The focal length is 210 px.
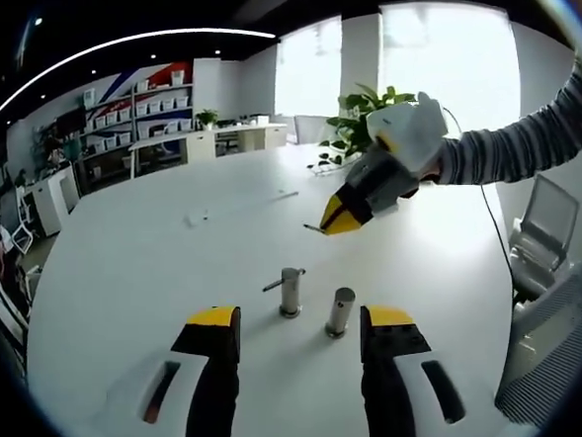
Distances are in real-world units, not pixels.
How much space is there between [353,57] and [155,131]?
14.431 feet

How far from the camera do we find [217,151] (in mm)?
3843

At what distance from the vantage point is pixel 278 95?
386.3cm

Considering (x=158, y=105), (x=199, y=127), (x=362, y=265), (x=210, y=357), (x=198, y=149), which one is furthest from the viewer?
(x=158, y=105)

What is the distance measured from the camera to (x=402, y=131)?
6.11 inches

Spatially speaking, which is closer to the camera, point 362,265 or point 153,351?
point 153,351

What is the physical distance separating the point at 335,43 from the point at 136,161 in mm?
4335

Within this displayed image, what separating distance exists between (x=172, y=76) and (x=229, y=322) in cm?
565.1

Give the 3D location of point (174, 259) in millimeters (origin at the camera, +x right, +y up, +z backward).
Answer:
(-197, -69, -310)

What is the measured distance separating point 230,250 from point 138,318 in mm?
191

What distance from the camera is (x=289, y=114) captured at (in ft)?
12.42

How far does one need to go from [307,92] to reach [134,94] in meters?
3.93

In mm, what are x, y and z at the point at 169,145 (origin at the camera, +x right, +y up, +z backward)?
(-2610, 1544, -3752)

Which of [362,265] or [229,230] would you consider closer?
[362,265]

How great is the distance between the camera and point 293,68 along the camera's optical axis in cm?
328.3

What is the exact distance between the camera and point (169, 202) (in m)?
0.51

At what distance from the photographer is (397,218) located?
0.44 meters

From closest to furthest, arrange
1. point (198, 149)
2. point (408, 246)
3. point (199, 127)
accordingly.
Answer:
point (408, 246)
point (198, 149)
point (199, 127)

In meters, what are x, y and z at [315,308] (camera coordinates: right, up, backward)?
(0.030, -0.111, -0.240)

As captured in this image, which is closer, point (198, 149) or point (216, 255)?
point (216, 255)

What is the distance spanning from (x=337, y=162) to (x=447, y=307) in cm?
55.5

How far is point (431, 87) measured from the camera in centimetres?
164.2

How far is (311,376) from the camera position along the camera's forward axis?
16.3 centimetres
